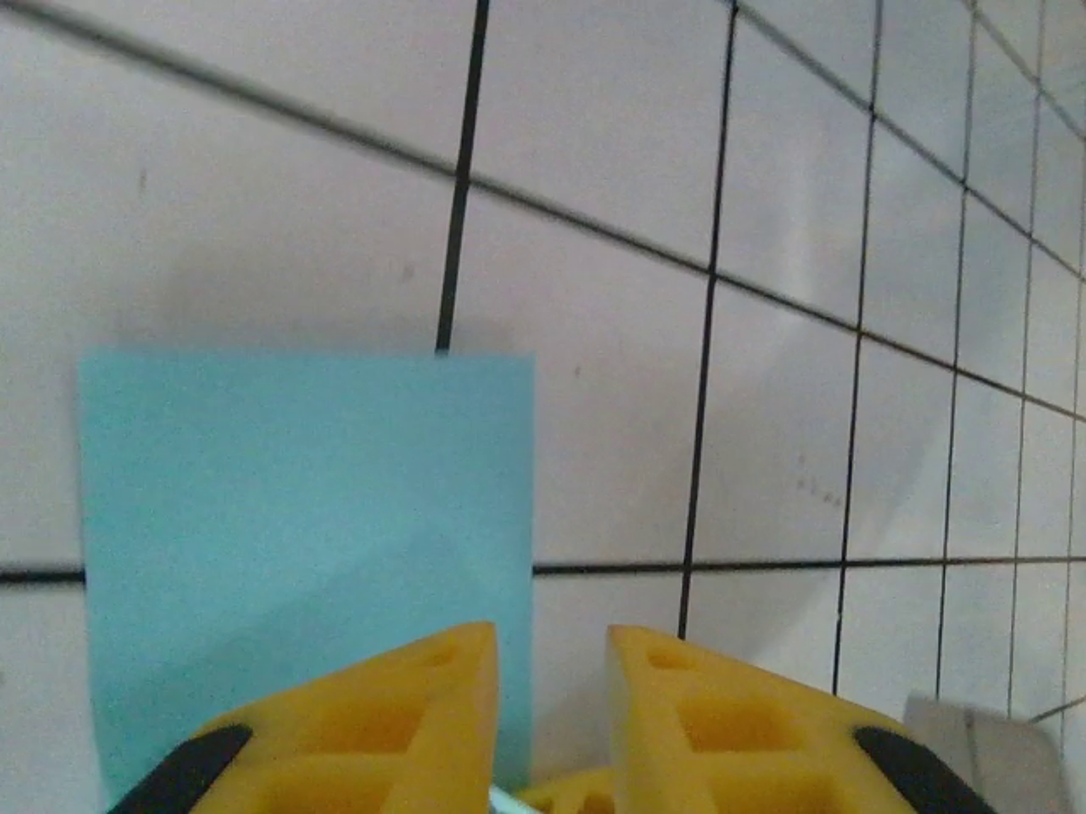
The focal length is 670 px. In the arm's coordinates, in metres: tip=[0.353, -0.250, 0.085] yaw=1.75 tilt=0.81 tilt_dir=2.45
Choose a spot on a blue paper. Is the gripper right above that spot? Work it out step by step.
Blue paper: at (296, 516)
Spot straight below the gripper: (340, 568)
Gap right in the image ≈ -0.010 m
Gap up in the image ≈ 0.012 m
Image right, in the arm's axes = (cos(yaw), sin(yaw)) = (cos(1.75), sin(1.75)) = (-0.178, 0.984)
Image up, in the arm's axes = (-sin(yaw), cos(yaw)) = (-0.984, -0.178)
Move = gap right × image right + gap up × image up = -0.010 × (-0.178, 0.984) + 0.012 × (-0.984, -0.178) = (-0.010, -0.012) m
Goal = tip + move = (0.353, -0.250) + (-0.010, -0.012) = (0.343, -0.262) m
Length of the move = √((-0.010)² + (-0.012)²) = 0.016 m
Lined up (within 0.02 m)? 0.016 < 0.02, so yes
